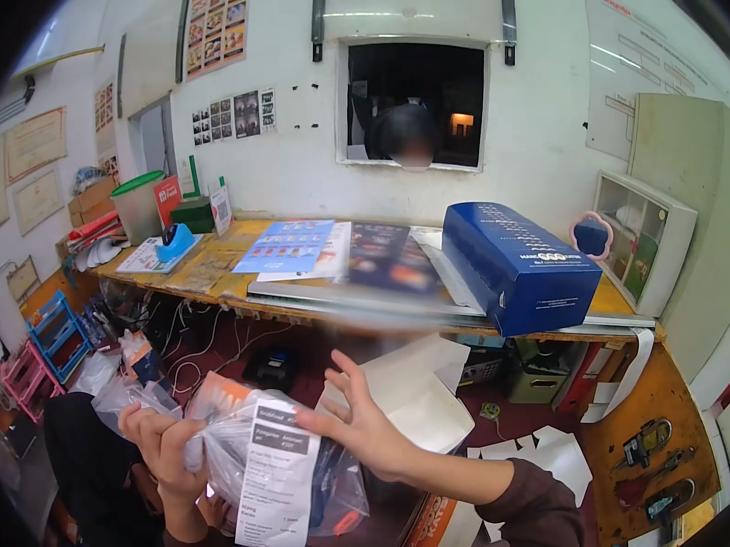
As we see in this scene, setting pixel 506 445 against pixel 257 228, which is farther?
pixel 257 228

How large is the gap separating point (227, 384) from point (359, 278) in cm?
36.4

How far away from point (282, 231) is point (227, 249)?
6.65 inches

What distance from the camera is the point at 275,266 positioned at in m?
0.626

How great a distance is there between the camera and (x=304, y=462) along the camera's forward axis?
175 mm

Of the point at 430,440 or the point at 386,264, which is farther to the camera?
the point at 386,264

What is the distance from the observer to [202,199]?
88.9 centimetres

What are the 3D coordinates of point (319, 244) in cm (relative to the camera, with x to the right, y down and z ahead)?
(-11.8, -7.6, 71.5)

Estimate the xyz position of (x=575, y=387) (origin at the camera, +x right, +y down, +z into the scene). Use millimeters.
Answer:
(625, 336, 612)

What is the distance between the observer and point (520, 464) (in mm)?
231

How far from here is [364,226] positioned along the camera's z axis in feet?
2.648

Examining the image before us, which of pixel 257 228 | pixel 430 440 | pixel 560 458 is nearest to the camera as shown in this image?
pixel 430 440

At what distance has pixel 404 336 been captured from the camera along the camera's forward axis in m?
0.471

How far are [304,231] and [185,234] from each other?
15.32 inches

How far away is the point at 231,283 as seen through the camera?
0.579m

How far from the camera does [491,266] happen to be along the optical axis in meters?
0.392

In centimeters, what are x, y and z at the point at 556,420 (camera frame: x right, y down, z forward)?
(59.1, 45.5, 63.1)

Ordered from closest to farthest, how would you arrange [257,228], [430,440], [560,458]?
[430,440] → [560,458] → [257,228]

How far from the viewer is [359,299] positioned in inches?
20.32

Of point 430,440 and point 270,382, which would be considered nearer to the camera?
point 430,440

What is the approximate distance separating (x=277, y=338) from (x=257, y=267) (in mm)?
376

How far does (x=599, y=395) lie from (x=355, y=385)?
69.3cm

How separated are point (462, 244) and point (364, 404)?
1.241 ft
